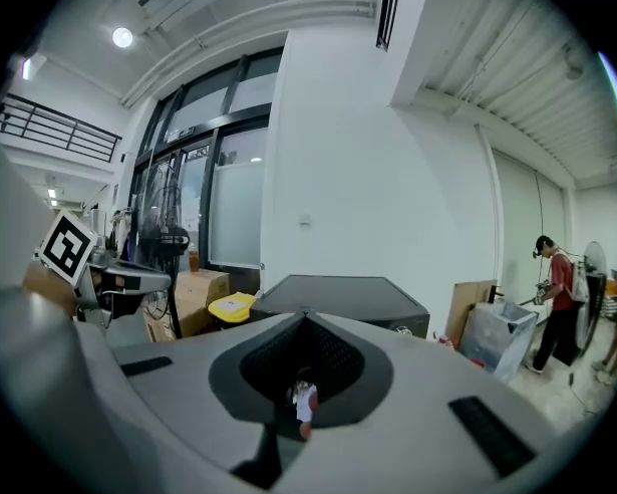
Identify whichever of point [225, 124] and point [325, 162] lies farther from the camera. point [225, 124]
I need to know: is point [343, 134] nearer the camera than point [220, 275] is? yes
What's the z-distance of point [271, 279] from the camera? 1.26 m
In terms of depth, which comes first from the camera: point [280, 124] or point [198, 180]? point [280, 124]
What is the distance between point [280, 124] and point [225, 124], measured point to point? 1.09 m
Kindly provide the distance between point [220, 275] and point [343, 134]. 1.77 m
Judging from the image, how far is point [325, 162] from point [271, 279]? 1.09 m
